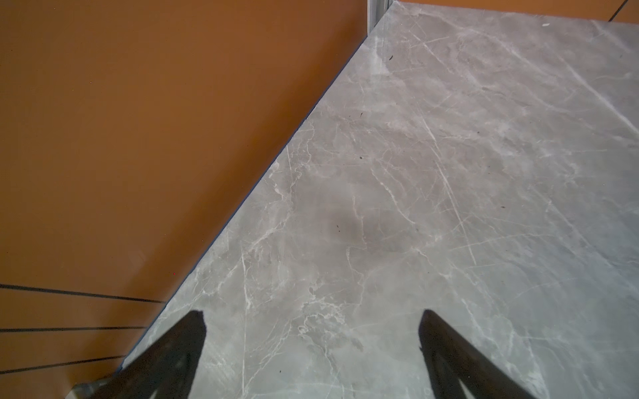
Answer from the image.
Of the spot at pixel column 93, row 146 and the spot at pixel column 393, row 150, the more distant from the viewpoint is the spot at pixel column 393, row 150.
Between the spot at pixel column 434, row 331 and the spot at pixel column 399, row 56, the one that lies farther from the camera is the spot at pixel column 399, row 56.
The z-distance from the camera to the spot at pixel column 157, row 285 is 28.7cm.
The distance between the lens and the spot at pixel column 405, row 278 is 23.3cm.
The spot at pixel column 157, row 285 lies at a distance from the spot at pixel column 341, row 296 of about 23.5cm.
The camera sees the spot at pixel column 341, row 296 at a depth of 23.9cm.
